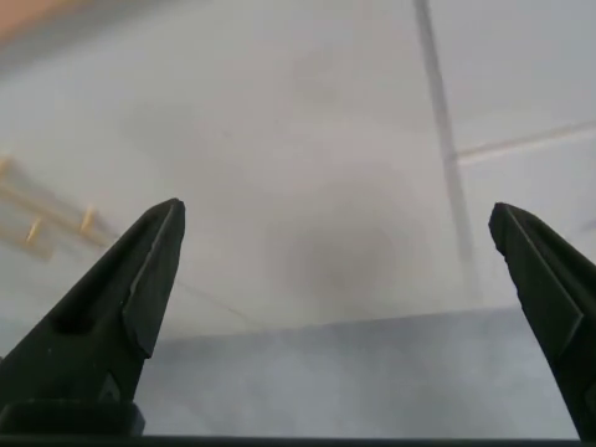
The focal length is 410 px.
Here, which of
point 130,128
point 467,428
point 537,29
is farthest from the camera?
point 467,428

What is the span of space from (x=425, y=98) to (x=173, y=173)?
19.0 centimetres

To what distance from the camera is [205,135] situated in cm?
27.4

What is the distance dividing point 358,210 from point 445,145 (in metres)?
0.10

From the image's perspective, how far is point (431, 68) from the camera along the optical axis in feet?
0.72

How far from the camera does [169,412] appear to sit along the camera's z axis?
39.14 inches

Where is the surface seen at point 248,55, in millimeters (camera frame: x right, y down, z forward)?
(-26, -90, 217)

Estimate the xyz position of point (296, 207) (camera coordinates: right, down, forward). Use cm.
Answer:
(-0.2, -1.3, 34.7)

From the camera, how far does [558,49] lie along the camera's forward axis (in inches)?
8.08

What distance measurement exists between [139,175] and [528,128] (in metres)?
0.28

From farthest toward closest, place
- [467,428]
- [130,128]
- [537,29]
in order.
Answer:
[467,428]
[130,128]
[537,29]

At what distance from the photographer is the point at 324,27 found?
20.1 cm

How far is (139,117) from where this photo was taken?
26.1 centimetres

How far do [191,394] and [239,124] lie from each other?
0.90m

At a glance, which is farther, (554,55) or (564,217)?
(564,217)

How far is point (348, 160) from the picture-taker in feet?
0.95

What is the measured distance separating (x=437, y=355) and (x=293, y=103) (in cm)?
68.8

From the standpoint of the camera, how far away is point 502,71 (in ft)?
0.72

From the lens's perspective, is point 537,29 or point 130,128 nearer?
point 537,29

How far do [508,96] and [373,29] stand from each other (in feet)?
0.31

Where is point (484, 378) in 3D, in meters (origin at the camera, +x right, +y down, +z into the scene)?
(0.342, 0.283, 0.722)

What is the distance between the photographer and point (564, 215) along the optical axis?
335 mm
